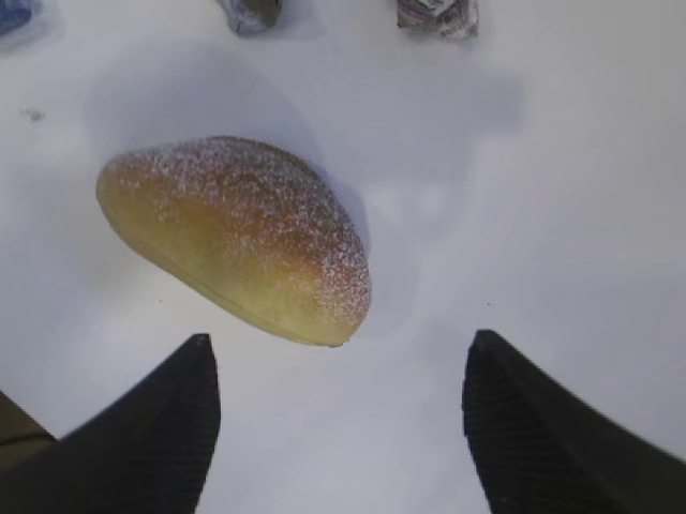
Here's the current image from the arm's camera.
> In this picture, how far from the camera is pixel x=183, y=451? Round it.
It's roughly 9 centimeters from the lens.
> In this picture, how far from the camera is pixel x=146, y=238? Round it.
It's roughly 19 centimeters from the lens.
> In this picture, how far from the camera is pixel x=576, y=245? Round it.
It's roughly 27 centimeters from the lens.
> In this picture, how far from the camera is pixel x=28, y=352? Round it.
It's roughly 24 centimeters from the lens.
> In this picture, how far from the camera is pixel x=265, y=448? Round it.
It's roughly 27 centimeters from the lens.
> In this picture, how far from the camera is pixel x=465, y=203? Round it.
It's roughly 26 centimeters from the lens.
